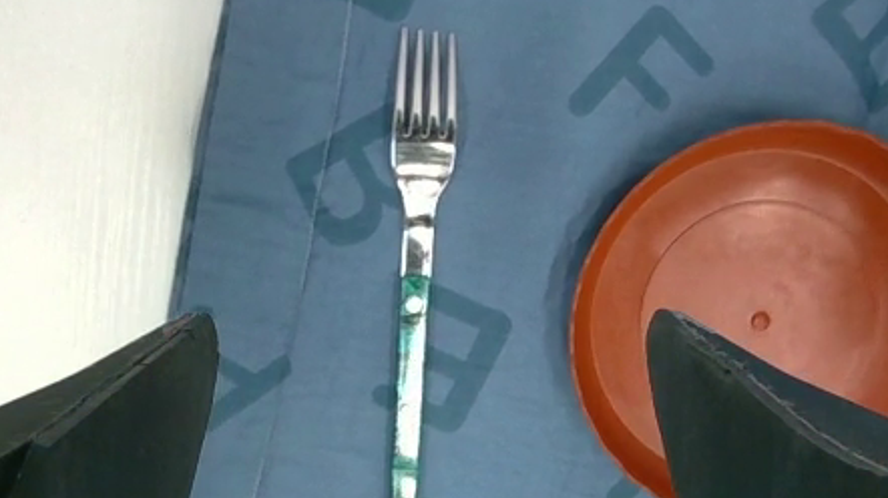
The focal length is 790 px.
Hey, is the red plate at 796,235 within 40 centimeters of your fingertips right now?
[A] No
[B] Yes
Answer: [B]
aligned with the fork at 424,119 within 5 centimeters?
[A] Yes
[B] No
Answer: [B]
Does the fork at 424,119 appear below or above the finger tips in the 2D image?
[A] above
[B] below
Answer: [A]
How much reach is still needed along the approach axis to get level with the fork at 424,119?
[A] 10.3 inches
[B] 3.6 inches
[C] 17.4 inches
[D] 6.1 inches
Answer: [D]
